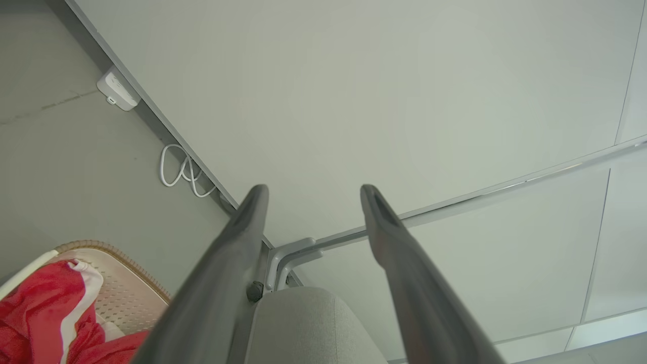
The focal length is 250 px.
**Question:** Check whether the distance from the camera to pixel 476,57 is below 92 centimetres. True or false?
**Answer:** true

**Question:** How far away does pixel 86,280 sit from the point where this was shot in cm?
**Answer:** 36.3

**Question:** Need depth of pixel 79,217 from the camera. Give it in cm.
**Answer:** 46.4

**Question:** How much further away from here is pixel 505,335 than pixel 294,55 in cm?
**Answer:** 77.1

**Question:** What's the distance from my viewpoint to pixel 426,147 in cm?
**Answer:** 72.5

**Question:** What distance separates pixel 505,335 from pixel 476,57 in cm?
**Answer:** 158.3

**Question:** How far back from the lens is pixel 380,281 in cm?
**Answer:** 107.9

